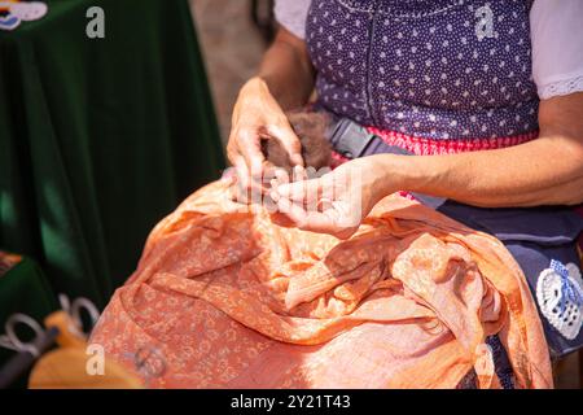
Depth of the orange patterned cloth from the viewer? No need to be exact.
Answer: The depth is 6 feet.
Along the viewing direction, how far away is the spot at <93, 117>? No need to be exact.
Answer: About 8 feet from the camera.
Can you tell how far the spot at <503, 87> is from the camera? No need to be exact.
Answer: 6 feet or so.
